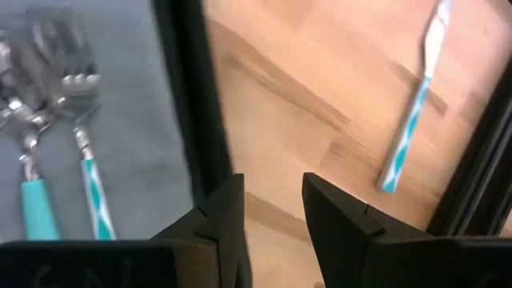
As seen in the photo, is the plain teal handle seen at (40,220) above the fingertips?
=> No.
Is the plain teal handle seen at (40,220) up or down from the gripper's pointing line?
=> It's down.
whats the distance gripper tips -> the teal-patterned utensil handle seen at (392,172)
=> I estimate 0.181 m.
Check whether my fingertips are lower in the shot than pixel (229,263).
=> No.
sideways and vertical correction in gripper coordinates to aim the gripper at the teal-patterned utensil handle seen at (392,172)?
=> You'd move 0.119 m right and 0.056 m down.
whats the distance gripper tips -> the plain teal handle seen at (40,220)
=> I estimate 0.154 m.
